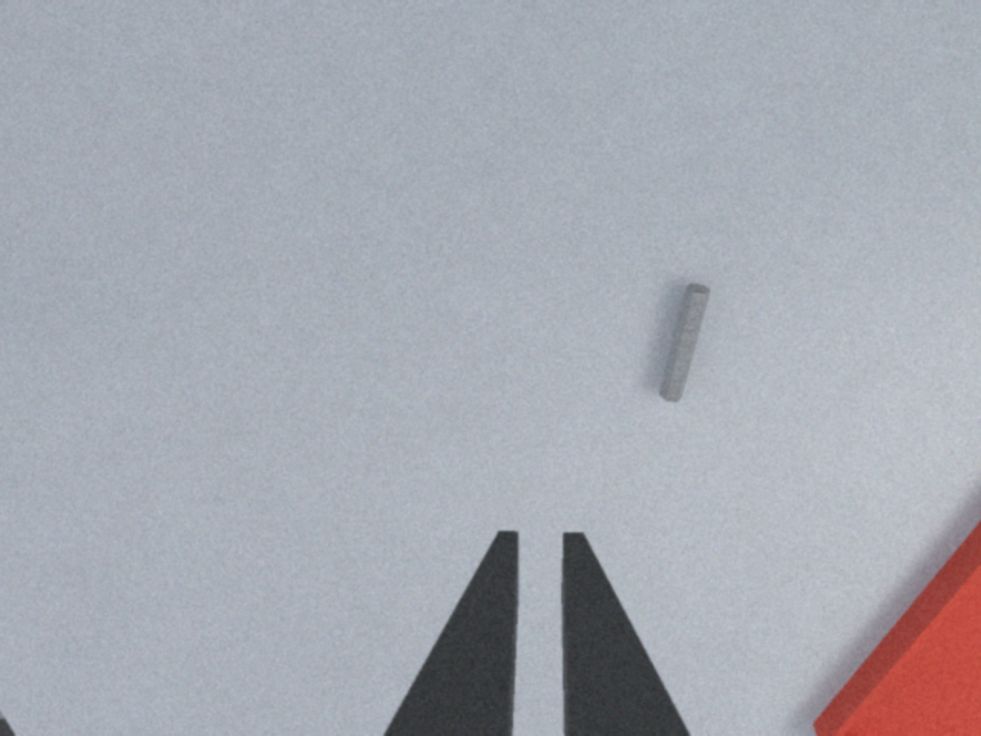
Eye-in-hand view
| the driver bit lateral side relative to the gripper | right |
| point x=731, y=243 distance (gripper tips) | 125 mm |
| the driver bit distance from lens | 244 mm |
| fingers to point x=920, y=344 forward along the tool axis | 104 mm |
| remaining stroke from the gripper tips to point x=862, y=29 | 106 mm |
| point x=862, y=29 horizontal side vs hand | right |
| vertical error from the gripper's centerline to the driver bit, wrist view | up: 3 mm |
